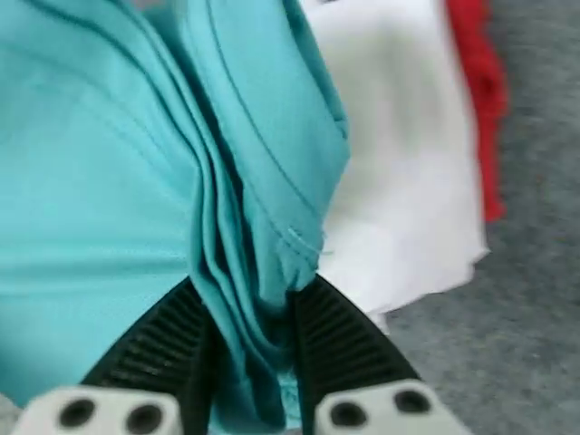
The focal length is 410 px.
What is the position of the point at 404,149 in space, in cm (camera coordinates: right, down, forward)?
(5.9, -3.1, 20.2)

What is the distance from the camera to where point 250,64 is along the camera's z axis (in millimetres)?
106

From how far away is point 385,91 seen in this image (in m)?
0.199

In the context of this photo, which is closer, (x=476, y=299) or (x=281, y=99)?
(x=281, y=99)

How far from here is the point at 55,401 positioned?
0.239ft

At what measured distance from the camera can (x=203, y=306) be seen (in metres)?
0.107

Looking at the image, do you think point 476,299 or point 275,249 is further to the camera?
point 476,299

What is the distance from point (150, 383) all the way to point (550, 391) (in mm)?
234

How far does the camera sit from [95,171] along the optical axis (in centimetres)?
13.8

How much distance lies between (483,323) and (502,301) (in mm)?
16

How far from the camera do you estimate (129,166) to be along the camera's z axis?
136mm

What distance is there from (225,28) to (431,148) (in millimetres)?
129

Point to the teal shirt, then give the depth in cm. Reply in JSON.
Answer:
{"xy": [110, 181], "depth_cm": 13.8}

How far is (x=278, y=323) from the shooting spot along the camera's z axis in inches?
4.56

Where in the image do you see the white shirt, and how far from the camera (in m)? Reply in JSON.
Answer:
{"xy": [399, 154], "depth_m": 0.202}

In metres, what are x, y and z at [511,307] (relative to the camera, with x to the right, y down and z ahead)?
(0.122, 0.052, 0.223)

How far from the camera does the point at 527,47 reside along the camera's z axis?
0.204 meters

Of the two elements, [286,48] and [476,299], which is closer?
[286,48]

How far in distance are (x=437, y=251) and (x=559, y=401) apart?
0.113 metres

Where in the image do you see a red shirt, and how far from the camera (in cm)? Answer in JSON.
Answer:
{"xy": [489, 98], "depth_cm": 19.9}
